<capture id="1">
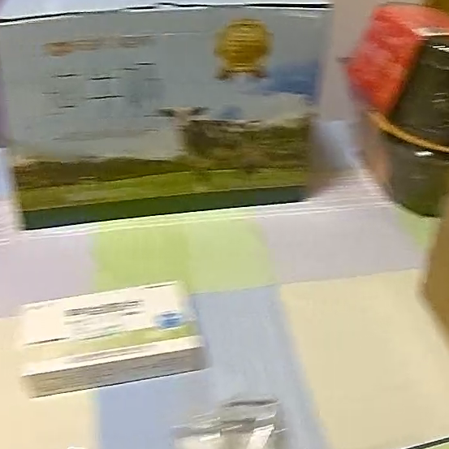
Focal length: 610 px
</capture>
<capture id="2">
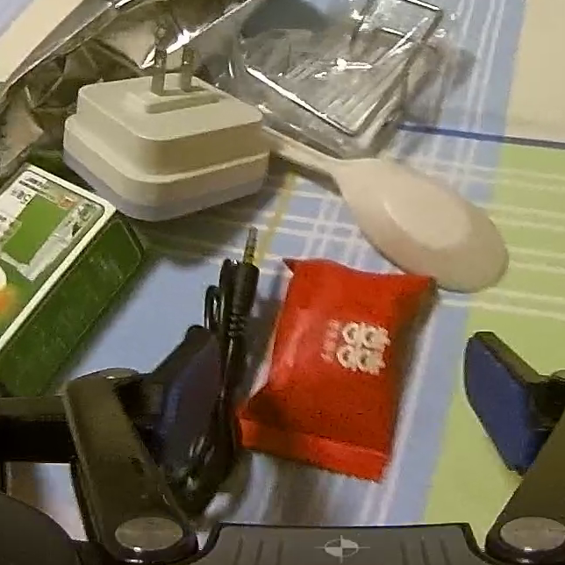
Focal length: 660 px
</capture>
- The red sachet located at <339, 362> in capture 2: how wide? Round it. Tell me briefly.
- Just about 4 cm.
